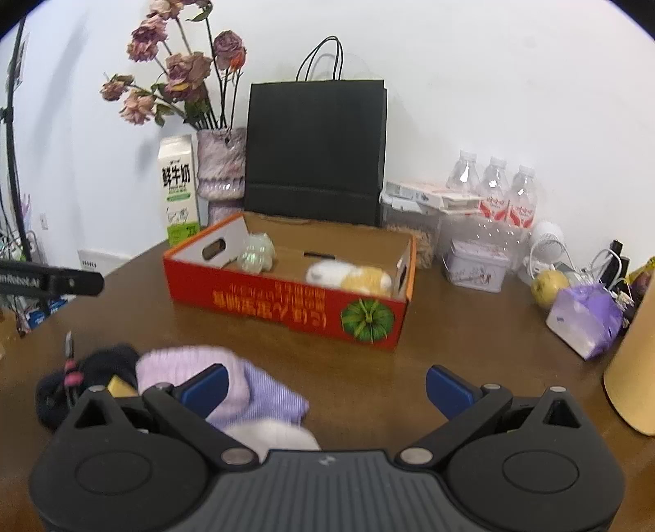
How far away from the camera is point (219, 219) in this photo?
1.950ft

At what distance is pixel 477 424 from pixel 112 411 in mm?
95

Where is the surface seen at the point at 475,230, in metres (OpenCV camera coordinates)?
(0.277, -0.123, 0.520)

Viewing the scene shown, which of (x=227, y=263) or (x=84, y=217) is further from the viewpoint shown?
(x=84, y=217)

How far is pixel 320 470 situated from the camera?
0.052 m

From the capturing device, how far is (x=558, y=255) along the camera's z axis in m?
0.469

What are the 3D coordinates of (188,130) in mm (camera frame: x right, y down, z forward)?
(-355, -415, 628)

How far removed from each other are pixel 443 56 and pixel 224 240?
54.6cm

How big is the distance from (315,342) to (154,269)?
35.4 cm

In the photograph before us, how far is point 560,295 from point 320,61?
0.611 meters

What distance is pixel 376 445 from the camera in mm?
234

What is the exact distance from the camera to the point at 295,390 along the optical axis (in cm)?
28.5

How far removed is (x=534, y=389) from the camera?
0.921 feet

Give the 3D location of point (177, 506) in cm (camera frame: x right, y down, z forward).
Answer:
(-2.6, 3.6, 3.8)

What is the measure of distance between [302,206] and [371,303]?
28.9 centimetres

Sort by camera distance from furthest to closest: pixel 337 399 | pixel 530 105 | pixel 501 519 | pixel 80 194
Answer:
pixel 80 194, pixel 530 105, pixel 337 399, pixel 501 519

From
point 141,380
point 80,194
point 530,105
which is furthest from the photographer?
point 80,194

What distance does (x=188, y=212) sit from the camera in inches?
22.25

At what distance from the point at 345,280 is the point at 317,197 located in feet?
0.691

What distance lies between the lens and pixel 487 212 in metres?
0.495

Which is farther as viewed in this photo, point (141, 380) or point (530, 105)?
point (530, 105)

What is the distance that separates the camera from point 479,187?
503 millimetres
